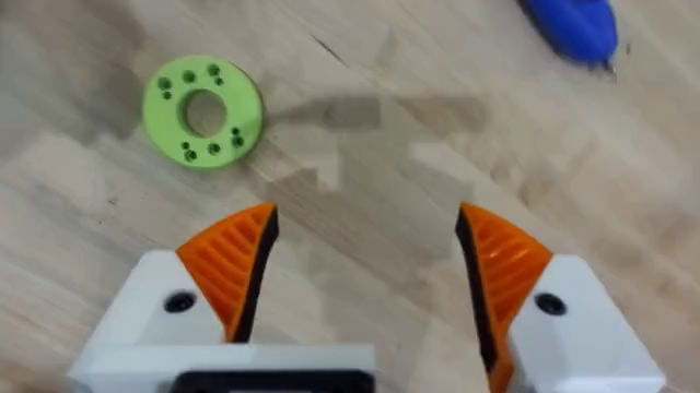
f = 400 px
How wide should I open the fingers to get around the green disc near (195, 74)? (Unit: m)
About 0.090 meters.
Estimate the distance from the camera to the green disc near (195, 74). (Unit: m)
About 0.307 meters.
